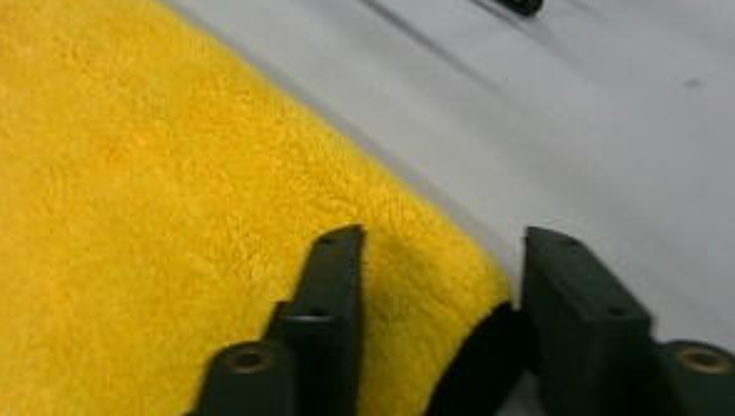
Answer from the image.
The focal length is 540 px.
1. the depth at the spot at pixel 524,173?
Approximately 13.1 centimetres.
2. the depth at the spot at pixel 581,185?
Approximately 12.6 centimetres.
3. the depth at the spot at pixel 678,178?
Approximately 12.3 centimetres.
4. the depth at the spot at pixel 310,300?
Approximately 7.5 centimetres.
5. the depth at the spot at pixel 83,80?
Approximately 16.6 centimetres.
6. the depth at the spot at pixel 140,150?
Approximately 14.0 centimetres.
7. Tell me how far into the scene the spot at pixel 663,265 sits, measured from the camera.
Approximately 11.3 centimetres.
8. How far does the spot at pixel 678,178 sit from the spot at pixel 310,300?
Approximately 9.6 centimetres.
